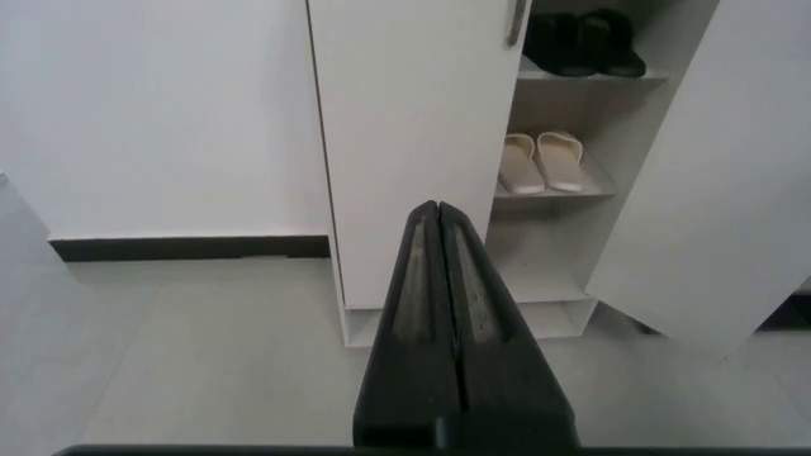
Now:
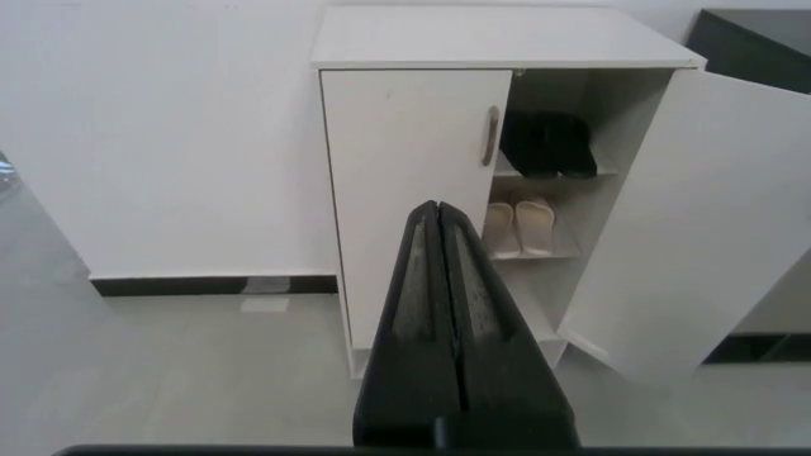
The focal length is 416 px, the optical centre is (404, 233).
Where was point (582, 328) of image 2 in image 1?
[618, 282]
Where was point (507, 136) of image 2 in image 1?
[531, 41]
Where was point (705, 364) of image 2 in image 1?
[756, 332]
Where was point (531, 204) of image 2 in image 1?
[555, 136]
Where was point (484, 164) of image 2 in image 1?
[508, 48]
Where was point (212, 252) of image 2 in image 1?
[186, 207]
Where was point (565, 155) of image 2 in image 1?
[605, 50]
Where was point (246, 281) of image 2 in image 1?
[227, 244]
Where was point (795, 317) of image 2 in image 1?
out of view
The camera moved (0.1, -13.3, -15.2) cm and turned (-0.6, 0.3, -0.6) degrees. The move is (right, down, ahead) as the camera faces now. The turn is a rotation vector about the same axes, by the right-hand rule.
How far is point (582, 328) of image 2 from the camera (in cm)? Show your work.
In image 1: (618, 282)
Lens distortion: small
With the camera's turn undone = (618, 282) rotated by (0.6, -0.3, 0.6) degrees = (614, 280)
Parallax in y = 280 - 328 = -48 px
Pixels from centre = 280 - 233 = 47 px
Depth = (focal length * move down - pixels from centre * move ahead) / parallax = (416 * (-13.3) - 47 * (-15.2)) / (-48) = (-5532.8 - (-714.4)) / (-48) = -4818.4 / (-48) = 100.4 cm
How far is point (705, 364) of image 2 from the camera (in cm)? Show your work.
In image 1: (756, 332)
Lens distortion: small
With the camera's turn undone = (756, 332) rotated by (0.6, -0.3, 0.6) degrees = (750, 331)
Parallax in x = 750 - 705 = 45 px
Pixels from centre = 750 - 404 = 346 px
Depth = (focal length * move right - pixels from centre * move ahead) / parallax = (416 * 0.1 - 346 * (-15.2)) / 45 = (41.6 - (-5259.2)) / 45 = 5300.8 / 45 = 117.8 cm
